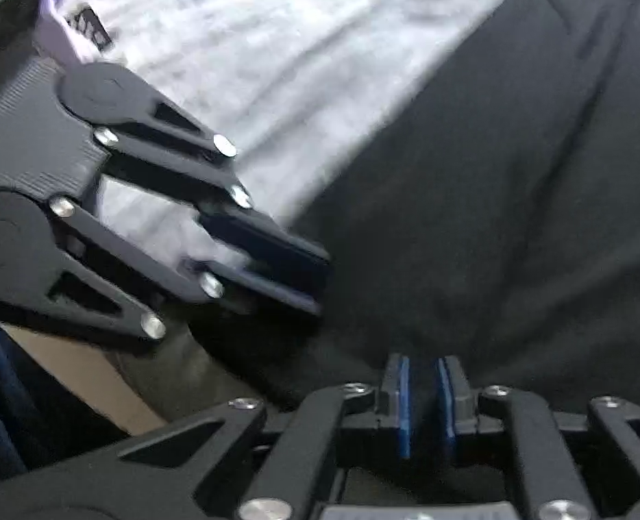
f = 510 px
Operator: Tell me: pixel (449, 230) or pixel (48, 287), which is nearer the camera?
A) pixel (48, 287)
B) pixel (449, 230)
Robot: A
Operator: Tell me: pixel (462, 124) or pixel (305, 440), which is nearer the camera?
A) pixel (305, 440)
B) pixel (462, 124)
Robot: A
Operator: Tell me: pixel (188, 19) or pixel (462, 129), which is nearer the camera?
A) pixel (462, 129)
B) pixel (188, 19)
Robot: A
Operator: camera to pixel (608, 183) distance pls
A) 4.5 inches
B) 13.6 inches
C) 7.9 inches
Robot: C
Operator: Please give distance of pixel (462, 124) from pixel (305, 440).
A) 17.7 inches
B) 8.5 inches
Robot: B
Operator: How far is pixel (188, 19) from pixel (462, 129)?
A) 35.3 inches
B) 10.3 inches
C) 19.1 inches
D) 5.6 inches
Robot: C
